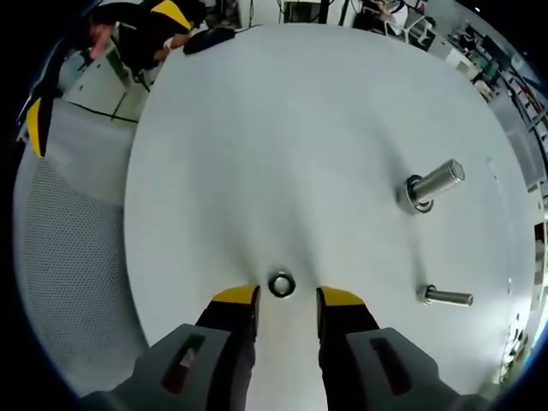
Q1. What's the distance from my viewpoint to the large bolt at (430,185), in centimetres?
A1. 10.3

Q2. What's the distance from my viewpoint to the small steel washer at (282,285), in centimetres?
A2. 12.4

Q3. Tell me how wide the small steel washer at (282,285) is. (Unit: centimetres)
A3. 1.9

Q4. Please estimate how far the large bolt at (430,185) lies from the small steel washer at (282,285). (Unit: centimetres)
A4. 13.7

